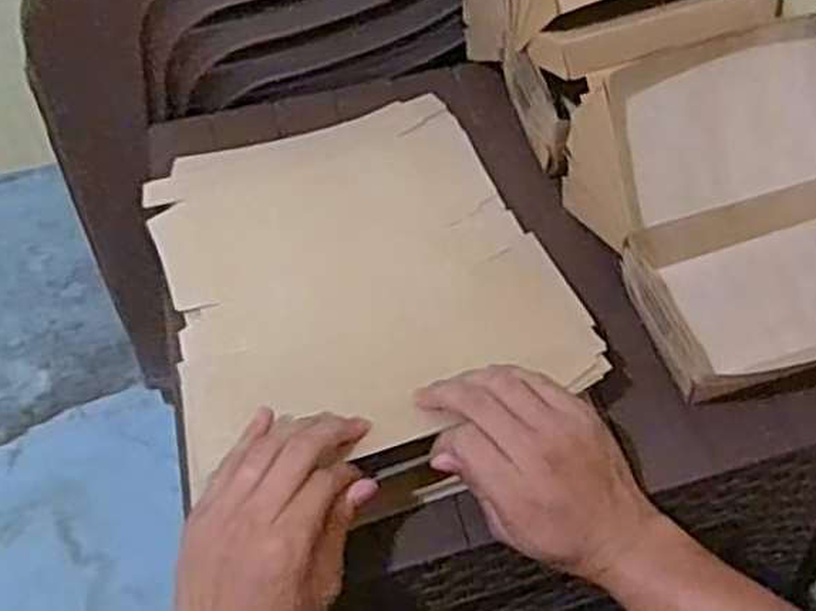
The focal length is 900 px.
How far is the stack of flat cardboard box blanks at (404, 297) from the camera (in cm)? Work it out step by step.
Edges: (186, 450), (604, 341)
True span ~ 31.6 cm
Span in pixels = sqrt((604 - 186)**2 + (450 - 341)**2) = 432 px
Depth = focal length * true span / span in pixels = 900 * 31.6 / 432 = 65.8 cm
